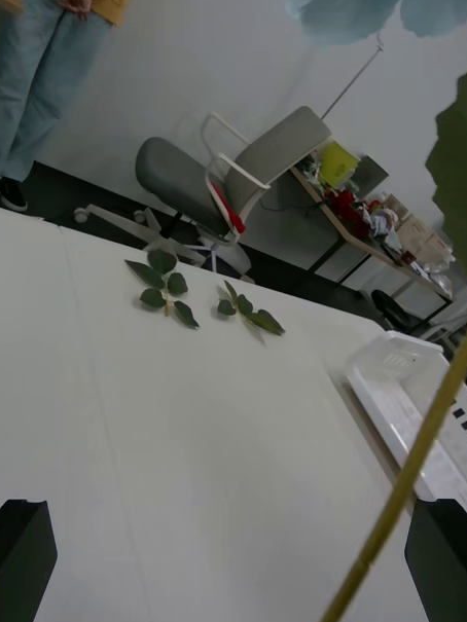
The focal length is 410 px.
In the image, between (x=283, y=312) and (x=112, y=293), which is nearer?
(x=112, y=293)

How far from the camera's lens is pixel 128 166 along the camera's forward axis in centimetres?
204.7

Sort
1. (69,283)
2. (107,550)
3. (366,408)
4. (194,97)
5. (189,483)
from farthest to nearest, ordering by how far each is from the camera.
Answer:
(194,97) > (366,408) > (69,283) > (189,483) > (107,550)

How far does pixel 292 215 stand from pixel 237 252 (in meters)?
0.569

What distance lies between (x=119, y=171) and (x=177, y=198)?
0.692m

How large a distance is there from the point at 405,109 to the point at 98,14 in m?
1.819

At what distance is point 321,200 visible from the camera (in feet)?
6.605

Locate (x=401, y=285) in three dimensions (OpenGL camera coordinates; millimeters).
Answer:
(1607, 247, -3847)

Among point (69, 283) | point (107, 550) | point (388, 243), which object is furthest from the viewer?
point (388, 243)

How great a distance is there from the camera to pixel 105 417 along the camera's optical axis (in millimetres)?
351

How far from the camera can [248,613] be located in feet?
1.034

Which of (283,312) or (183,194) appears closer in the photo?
(283,312)

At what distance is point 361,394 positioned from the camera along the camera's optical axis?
66.0 centimetres

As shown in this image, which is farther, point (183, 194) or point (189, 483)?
point (183, 194)

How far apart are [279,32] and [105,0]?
0.838 meters

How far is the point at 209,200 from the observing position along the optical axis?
63.29 inches

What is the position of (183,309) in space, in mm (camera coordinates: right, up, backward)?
(-65, 1, -526)

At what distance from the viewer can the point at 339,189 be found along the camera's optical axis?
7.969ft

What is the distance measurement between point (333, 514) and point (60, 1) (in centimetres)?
159.5

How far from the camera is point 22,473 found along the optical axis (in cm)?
27.8

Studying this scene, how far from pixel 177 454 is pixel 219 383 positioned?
0.125 meters

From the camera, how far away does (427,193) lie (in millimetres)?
3013

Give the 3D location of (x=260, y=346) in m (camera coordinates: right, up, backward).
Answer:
(0.041, -0.054, -0.605)
